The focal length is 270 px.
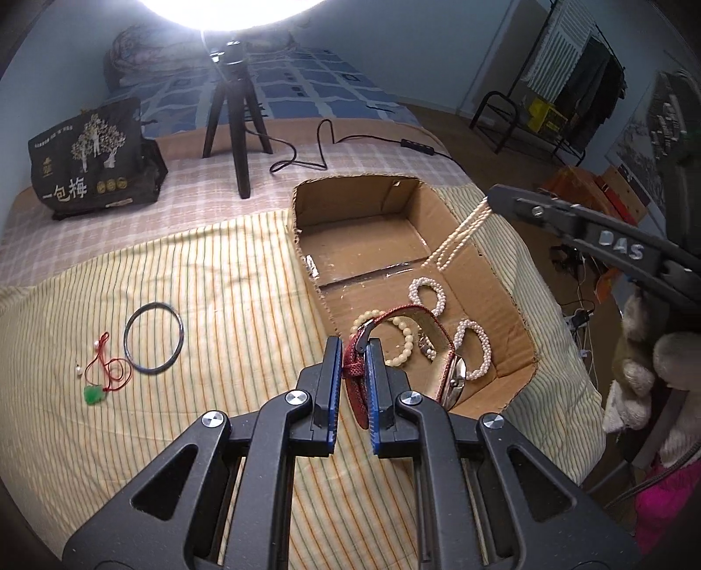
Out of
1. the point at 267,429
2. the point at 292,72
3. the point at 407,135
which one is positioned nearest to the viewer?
the point at 267,429

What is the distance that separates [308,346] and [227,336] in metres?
0.07

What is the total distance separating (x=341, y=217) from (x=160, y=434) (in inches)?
11.72

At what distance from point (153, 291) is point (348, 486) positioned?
0.26m

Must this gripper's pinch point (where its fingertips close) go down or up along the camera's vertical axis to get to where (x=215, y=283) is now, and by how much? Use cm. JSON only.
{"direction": "up", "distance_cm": 2.7}

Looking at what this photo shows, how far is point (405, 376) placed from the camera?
0.09 metres

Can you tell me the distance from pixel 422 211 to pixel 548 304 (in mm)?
252

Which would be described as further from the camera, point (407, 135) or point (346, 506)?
point (407, 135)

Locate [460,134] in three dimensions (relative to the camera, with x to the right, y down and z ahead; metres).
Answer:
(0.726, -0.937, 1.512)

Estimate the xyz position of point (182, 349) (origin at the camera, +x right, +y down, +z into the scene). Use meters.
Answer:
(-0.151, 0.066, 0.203)

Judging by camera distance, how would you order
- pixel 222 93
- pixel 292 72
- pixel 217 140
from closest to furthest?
1. pixel 222 93
2. pixel 217 140
3. pixel 292 72

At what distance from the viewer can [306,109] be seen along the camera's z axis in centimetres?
53.4

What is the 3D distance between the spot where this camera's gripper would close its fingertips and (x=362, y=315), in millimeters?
126

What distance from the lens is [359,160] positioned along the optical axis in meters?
0.42

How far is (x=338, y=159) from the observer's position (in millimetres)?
407

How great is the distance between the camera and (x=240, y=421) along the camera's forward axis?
7.2 centimetres

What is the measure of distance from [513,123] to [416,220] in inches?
64.49

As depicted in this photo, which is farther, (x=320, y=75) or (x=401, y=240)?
(x=320, y=75)

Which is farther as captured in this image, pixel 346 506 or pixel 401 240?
pixel 401 240

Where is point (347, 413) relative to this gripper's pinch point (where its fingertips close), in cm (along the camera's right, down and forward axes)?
(-0.3, 8.2, 7.9)

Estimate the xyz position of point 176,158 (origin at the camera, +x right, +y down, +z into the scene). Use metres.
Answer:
(-0.280, -0.188, 0.338)

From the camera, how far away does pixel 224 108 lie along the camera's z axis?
19.06 inches

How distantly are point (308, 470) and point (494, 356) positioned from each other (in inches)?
8.70

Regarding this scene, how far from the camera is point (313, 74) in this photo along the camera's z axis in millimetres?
731

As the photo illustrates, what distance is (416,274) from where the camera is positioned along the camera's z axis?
11.90 inches

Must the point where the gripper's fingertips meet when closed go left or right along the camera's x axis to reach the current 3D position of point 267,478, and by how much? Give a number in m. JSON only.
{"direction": "left", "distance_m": 0.019}

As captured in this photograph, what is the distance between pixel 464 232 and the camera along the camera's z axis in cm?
18.0
